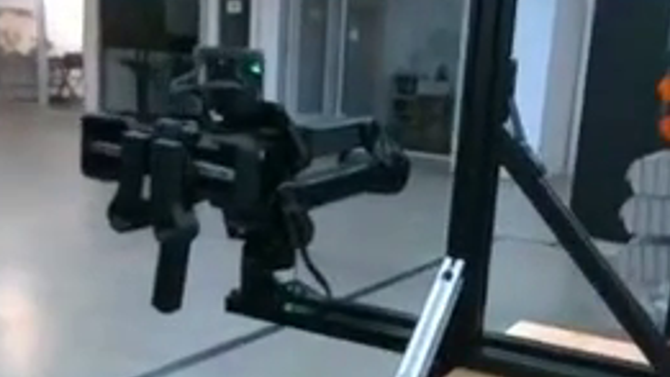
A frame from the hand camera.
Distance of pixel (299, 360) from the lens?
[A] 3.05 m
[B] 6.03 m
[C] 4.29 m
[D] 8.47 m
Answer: [A] 3.05 m
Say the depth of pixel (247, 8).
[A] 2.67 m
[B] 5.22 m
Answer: [B] 5.22 m
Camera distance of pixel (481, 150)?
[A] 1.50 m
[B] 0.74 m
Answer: [B] 0.74 m
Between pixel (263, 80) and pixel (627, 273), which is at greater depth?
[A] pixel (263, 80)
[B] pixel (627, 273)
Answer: [B] pixel (627, 273)
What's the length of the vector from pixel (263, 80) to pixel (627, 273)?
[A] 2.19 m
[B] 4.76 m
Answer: [A] 2.19 m
